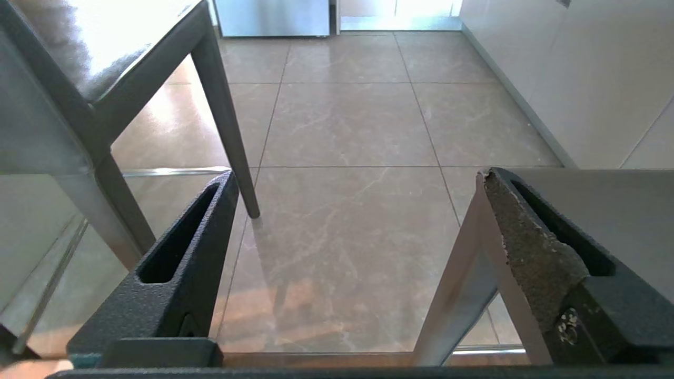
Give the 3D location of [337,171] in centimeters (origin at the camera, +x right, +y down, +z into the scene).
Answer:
(0.3, -6.6, 107.8)

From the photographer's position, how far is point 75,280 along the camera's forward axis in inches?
31.66

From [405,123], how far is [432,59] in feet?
2.014

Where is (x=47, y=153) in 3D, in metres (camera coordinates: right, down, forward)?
(-0.243, -0.033, 0.283)

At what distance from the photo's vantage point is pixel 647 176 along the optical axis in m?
0.239

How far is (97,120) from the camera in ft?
1.030

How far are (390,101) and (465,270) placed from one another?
119.0 centimetres

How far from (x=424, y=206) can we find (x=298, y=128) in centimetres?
55.0

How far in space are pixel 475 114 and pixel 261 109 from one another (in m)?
0.837

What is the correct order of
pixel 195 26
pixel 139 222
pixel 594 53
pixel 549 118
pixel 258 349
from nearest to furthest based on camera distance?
1. pixel 139 222
2. pixel 195 26
3. pixel 258 349
4. pixel 594 53
5. pixel 549 118

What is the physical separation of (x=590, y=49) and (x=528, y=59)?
30.6 cm

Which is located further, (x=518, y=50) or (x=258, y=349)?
(x=518, y=50)

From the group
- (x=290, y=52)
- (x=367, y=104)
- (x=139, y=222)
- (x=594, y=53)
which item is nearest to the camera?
(x=139, y=222)

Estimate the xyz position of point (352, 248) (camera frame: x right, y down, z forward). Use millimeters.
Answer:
(40, 142, 865)

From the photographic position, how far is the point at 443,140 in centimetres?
119.2

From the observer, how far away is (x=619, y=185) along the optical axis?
232 mm

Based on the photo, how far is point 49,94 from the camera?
26.0 cm

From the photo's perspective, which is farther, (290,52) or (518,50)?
(290,52)

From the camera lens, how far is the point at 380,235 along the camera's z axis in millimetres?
892

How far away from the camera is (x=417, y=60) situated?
5.432 feet

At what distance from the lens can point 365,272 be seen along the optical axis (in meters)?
0.814

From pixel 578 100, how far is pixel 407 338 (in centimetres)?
81.6

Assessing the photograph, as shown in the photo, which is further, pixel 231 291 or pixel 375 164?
pixel 375 164
